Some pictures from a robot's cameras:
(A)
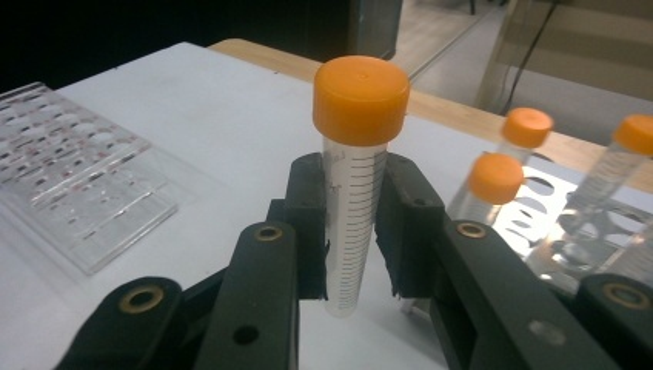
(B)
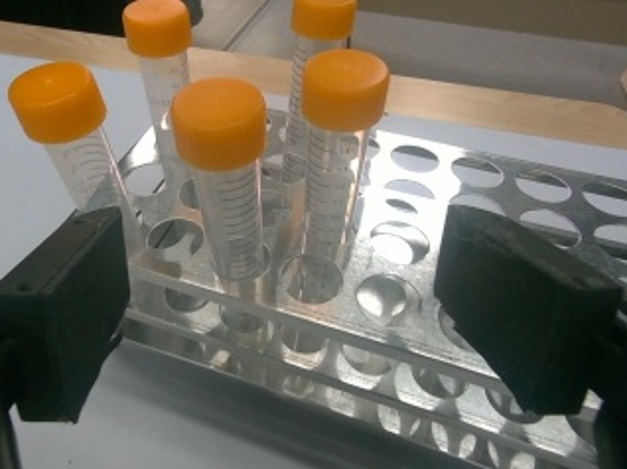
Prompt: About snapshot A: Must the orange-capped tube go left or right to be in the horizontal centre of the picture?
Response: left

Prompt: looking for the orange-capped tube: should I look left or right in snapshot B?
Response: left

